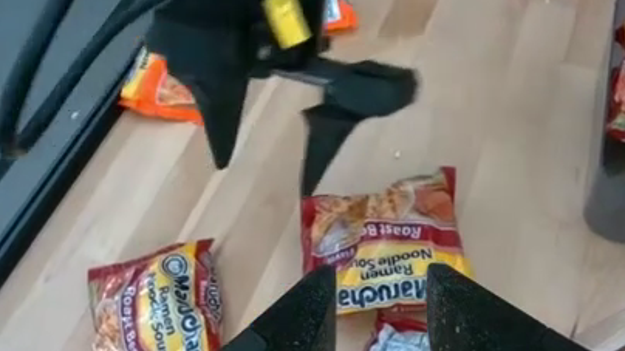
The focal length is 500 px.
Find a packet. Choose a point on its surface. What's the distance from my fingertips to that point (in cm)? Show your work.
Where the fingertips would meet: at (379, 282), depth ≈ 11.0 cm
Packet: at (153, 291), depth ≈ 38.3 cm
Forward = object depth - fingertip depth = 38.3 - 11.0 = 27.3 cm
Right of the fingertips ≈ -14.7 cm
Down from the fingertips ≈ 5.5 cm
Straight-line distance = sqrt(forward^2 + right^2 + down^2) = sqrt(27.3^2 + (-14.7)^2 + 5.5^2) = 31.5 cm
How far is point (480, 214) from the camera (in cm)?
41.1
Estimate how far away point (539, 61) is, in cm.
47.7
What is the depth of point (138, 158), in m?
0.51
